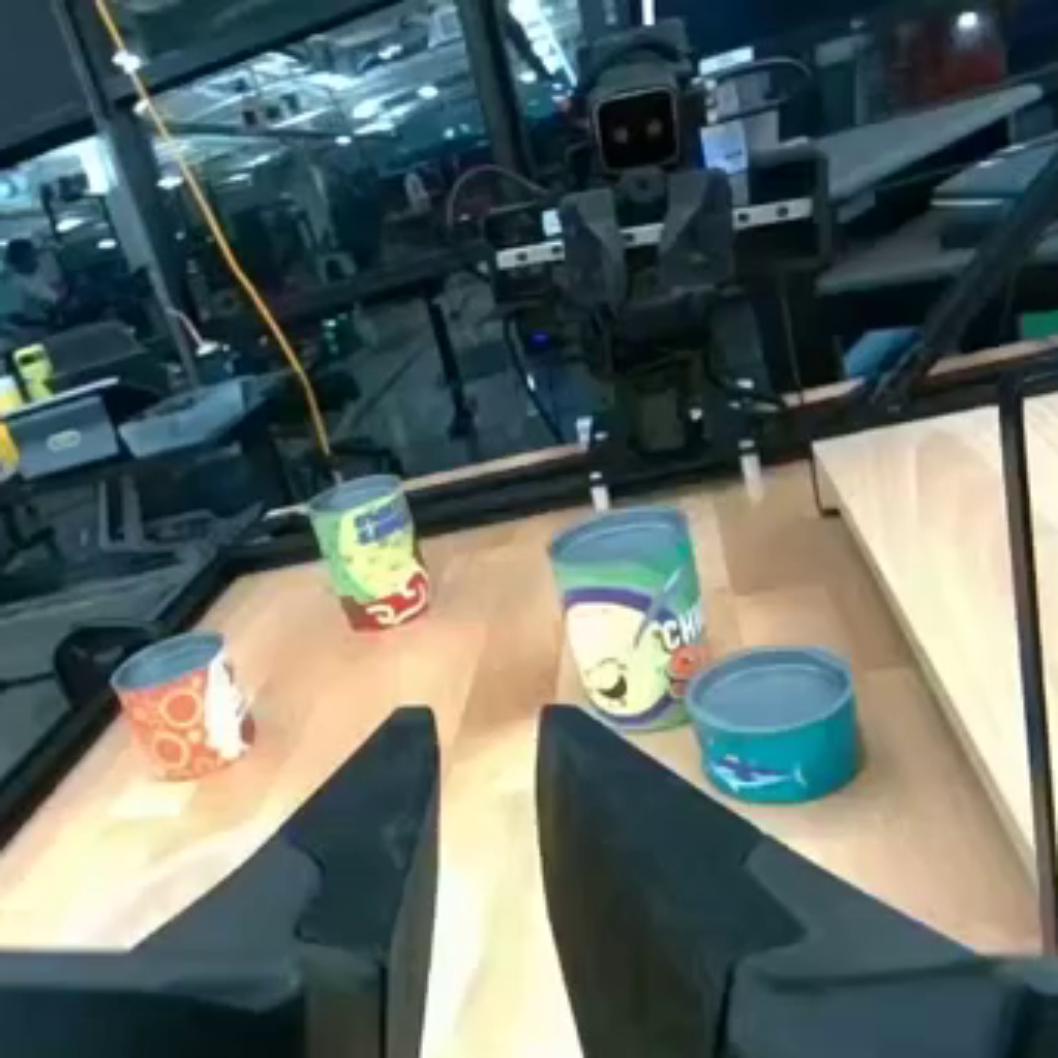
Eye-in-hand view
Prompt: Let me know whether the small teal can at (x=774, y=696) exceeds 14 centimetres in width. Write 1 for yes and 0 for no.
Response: 0

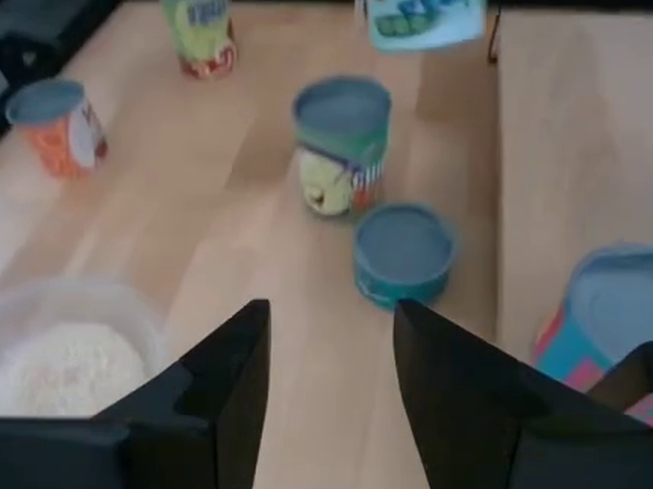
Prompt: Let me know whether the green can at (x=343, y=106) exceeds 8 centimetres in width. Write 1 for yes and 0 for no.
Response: 0

